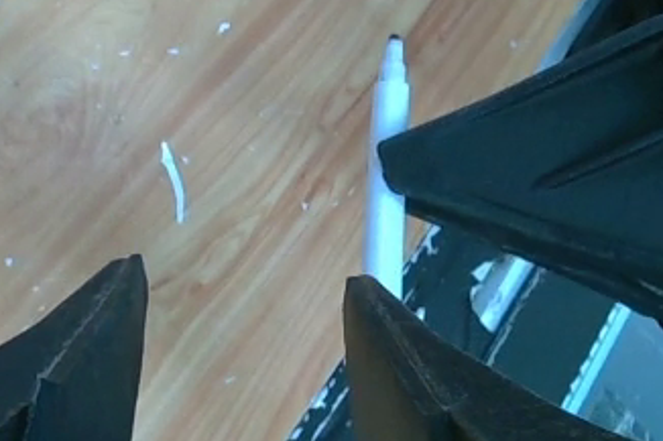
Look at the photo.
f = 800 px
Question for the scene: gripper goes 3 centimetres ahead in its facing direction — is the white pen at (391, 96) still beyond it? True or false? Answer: True.
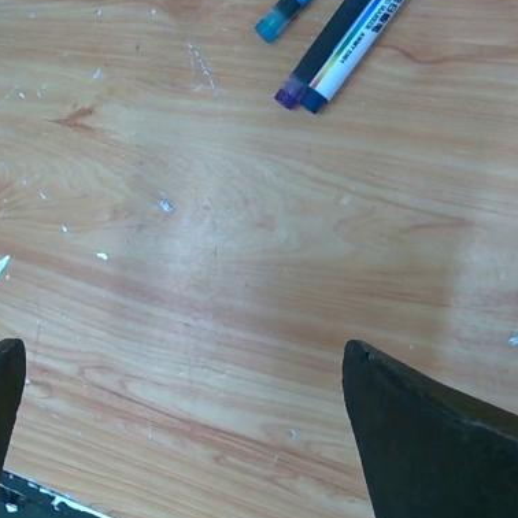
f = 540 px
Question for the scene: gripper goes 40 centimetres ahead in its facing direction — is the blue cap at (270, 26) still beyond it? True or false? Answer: False.
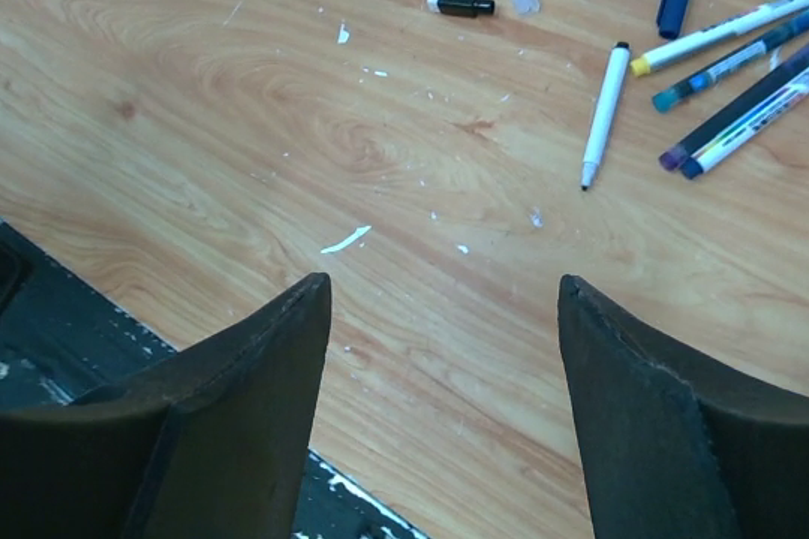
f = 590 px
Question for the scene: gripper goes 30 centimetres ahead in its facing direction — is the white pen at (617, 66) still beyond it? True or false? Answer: False.
